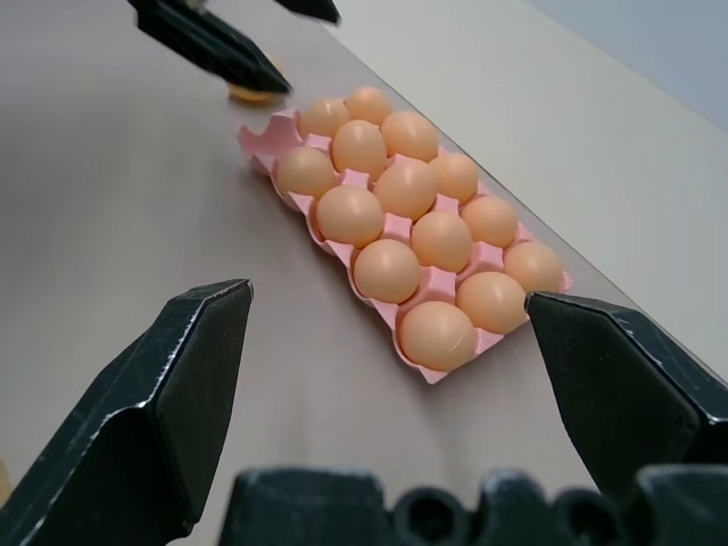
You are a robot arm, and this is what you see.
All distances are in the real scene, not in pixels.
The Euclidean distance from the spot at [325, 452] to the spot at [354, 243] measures 11.6 centimetres.
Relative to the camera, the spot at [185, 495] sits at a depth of 6.4 centimetres.
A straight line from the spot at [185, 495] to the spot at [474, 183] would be 29.0 centimetres long.
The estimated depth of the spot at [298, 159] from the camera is 28.7 centimetres.
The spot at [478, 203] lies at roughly 30.4 centimetres from the camera.
